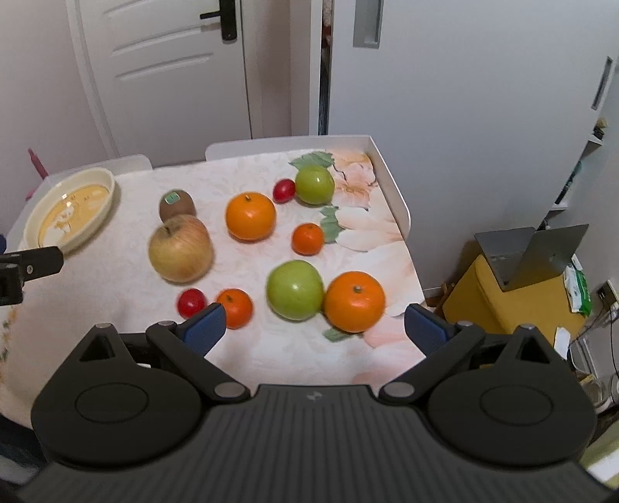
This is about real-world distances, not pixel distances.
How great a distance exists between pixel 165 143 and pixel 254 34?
2.304ft

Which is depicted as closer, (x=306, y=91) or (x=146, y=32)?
(x=306, y=91)

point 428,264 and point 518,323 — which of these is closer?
point 518,323

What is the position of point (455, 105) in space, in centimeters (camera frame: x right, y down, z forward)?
(29.1, -27.2, 49.4)

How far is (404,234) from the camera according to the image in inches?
13.48

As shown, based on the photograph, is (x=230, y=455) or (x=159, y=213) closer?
(x=230, y=455)

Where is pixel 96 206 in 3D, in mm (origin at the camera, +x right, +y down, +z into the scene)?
(-358, -52, 377)

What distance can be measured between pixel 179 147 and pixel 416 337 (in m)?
1.489

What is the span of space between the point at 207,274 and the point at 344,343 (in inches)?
6.55

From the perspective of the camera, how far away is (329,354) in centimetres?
25.4

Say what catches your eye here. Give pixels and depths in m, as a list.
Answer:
- tangerine (234, 308): 0.256 m
- white tray (391, 182): 0.374 m
- yellow stool (515, 294): 0.663 m

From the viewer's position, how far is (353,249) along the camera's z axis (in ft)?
1.104

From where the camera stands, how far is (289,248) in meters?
0.338

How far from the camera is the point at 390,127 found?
52.5cm

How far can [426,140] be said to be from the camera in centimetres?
55.7

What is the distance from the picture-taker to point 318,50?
397 millimetres

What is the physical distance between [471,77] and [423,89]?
0.114m

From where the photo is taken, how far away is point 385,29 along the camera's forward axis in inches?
14.76
